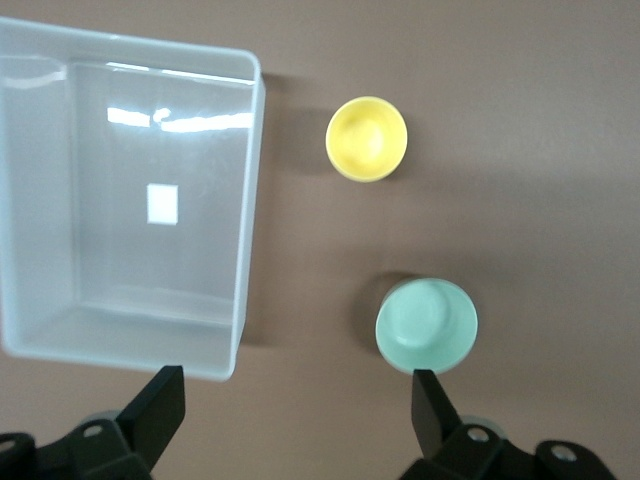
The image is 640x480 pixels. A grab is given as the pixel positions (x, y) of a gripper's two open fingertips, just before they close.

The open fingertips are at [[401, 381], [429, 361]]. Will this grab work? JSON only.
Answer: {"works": false, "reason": "finger_hits_object"}

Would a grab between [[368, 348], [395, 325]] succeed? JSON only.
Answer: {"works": true}

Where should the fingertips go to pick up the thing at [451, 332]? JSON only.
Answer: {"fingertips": [[434, 322], [457, 366]]}

